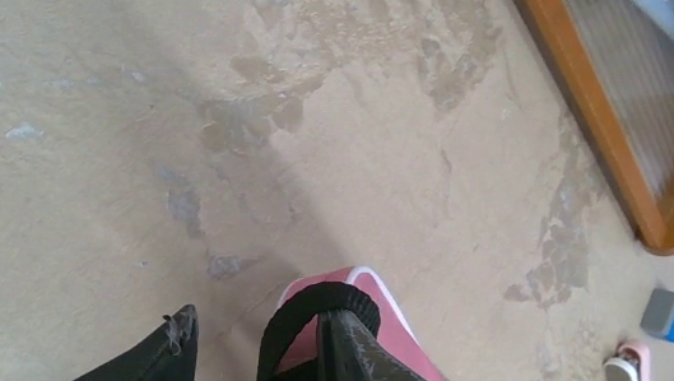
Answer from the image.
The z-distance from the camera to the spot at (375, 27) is 30.6 centimetres.
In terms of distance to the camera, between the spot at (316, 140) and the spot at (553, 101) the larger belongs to the spot at (553, 101).
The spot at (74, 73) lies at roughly 21.4 centimetres from the camera.
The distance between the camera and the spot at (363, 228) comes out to 31.7 centimetres.
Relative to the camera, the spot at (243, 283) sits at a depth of 27.2 centimetres.
